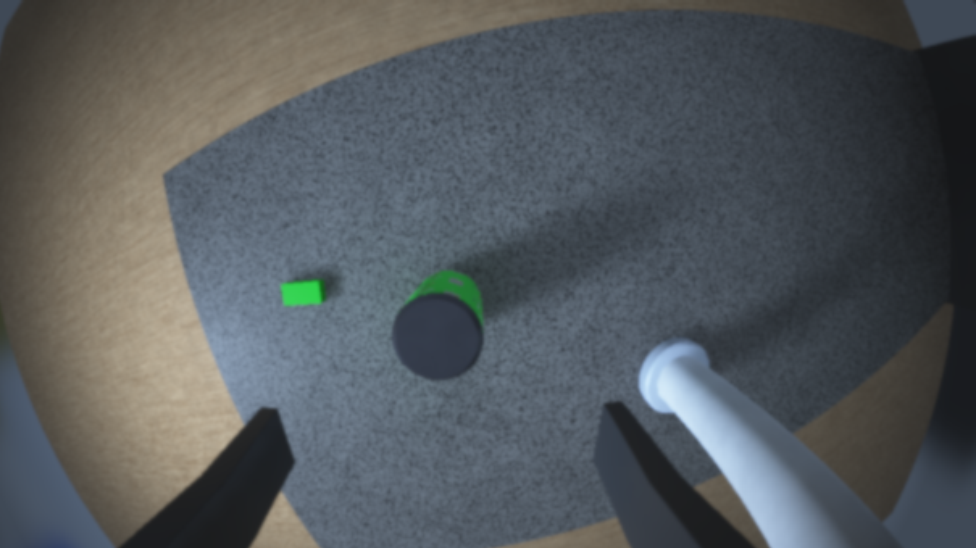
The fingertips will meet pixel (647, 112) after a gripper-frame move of 8.1 inches right, 6.0 inches up and 11.7 inches forward.
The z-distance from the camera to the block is 14.4 inches.
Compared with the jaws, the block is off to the left.
